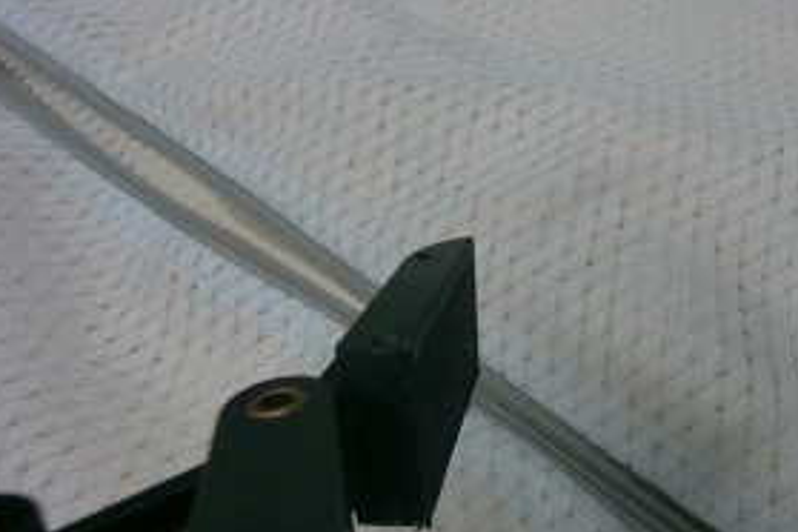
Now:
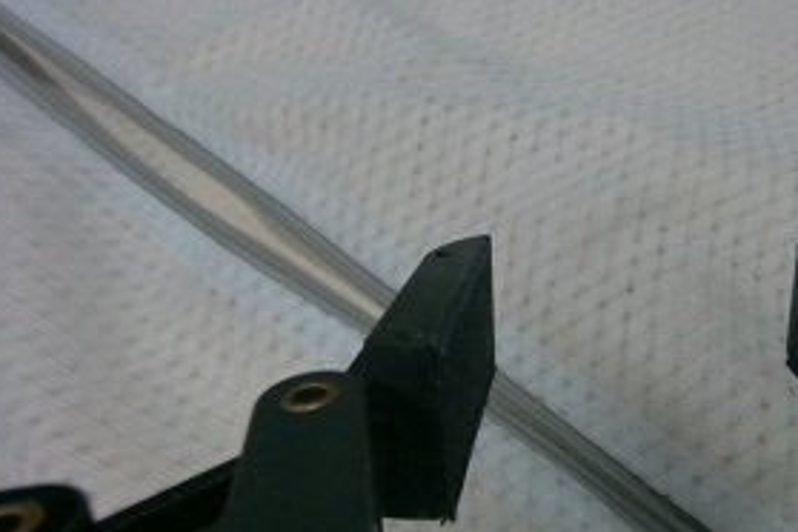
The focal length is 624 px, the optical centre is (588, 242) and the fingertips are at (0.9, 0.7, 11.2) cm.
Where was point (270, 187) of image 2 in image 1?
[230, 171]
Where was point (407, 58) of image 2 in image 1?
[368, 40]
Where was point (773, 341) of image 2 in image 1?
[731, 312]
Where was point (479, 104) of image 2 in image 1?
[439, 83]
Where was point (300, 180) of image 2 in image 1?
[260, 163]
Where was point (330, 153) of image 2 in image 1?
[290, 135]
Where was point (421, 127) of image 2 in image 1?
[382, 107]
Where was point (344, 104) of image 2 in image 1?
[304, 86]
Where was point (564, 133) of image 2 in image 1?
[525, 110]
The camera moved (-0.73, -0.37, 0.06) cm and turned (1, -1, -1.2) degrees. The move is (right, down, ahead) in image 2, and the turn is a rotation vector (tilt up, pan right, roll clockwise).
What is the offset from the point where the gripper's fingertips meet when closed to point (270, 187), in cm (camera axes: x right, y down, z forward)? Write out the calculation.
In image 1: (230, 171)
Lens distortion: small
Without the rotation = (230, 171) rotated by (-1, 1, 1.2) degrees = (246, 175)
Shift in x = 246 - 270 = -24 px
Pixels from centre = 246 - 588 = -342 px
Depth = (focal length * move right - pixels from centre * move ahead) / shift = (624 * (-0.73) - (-342) * 0.06) / (-24) = (-455.52 - (-20.52)) / (-24) = -435 / (-24) = 18.1 cm
Right of the camera = (x - centre x) * depth / focal length = (270 - 588) * 18.1 / 624 = -9.2 cm
Down from the camera = (y - centre y) * depth / focal length = (187 - 242) * 18.1 / 624 = -1.6 cm
From the fingertips = (right, down, depth) - fingertips = (-9.2, -1.6, 18.1) - (0.9, 0.7, 11.2) = (-10.1, -2.3, 6.9) cm
Between the fingers? no
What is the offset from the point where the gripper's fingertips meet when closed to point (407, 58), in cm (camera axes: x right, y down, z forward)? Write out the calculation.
In image 1: (368, 40)
Lens distortion: small
Without the rotation = (368, 40) rotated by (-1, 1, 1.2) degrees = (385, 49)
Shift in x = 385 - 407 = -22 px
Pixels from centre = 385 - 588 = -203 px
Depth = (focal length * move right - pixels from centre * move ahead) / shift = (624 * (-0.73) - (-203) * 0.06) / (-22) = (-455.52 - (-12.18)) / (-22) = -443.34 / (-22) = 20.2 cm
Right of the camera = (x - centre x) * depth / focal length = (407 - 588) * 20.2 / 624 = -5.9 cm
Down from the camera = (y - centre y) * depth / focal length = (58 - 242) * 20.2 / 624 = -6.0 cm
From the fingertips = (right, down, depth) - fingertips = (-5.9, -6.0, 20.2) - (0.9, 0.7, 11.2) = (-6.8, -6.7, 9.0) cm
Between the fingers? no
